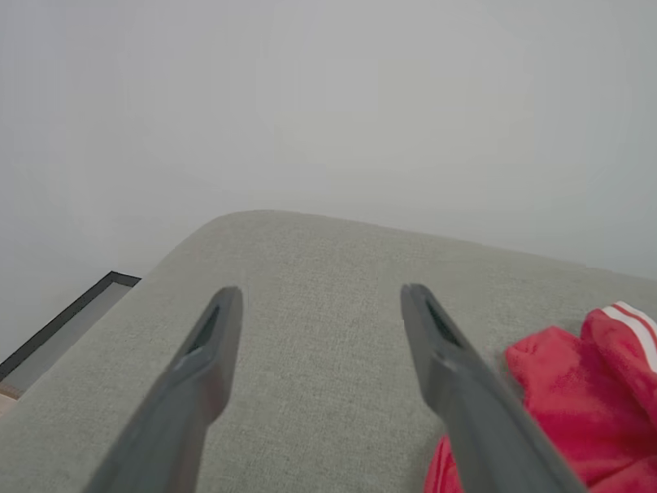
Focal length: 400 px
Taking depth into account, the spot at pixel <102, 219> and the spot at pixel <50, 421> are 60.6cm apart.
From where the picture was taken, the spot at pixel <51, 189> is about 66.0cm away.
The spot at pixel <293, 67> and the spot at pixel <107, 386> differ in depth, and the closer of them is the spot at pixel <107, 386>.
The camera sees the spot at pixel <50, 421> at a depth of 22.5cm.
